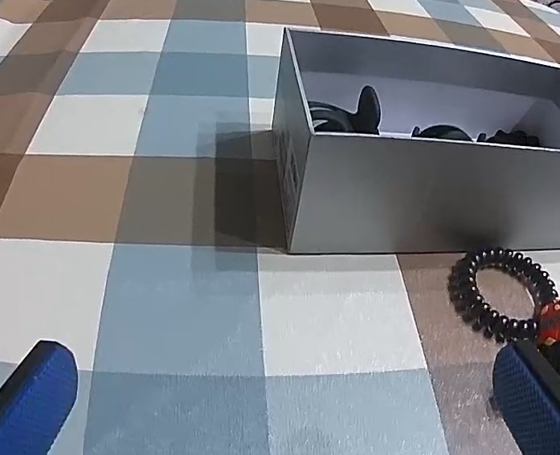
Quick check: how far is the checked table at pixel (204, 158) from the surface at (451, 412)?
174 mm.
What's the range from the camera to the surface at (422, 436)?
163 mm.
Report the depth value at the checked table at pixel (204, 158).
259 mm.
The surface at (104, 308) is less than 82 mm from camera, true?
No.
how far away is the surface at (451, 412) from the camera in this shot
170 mm.
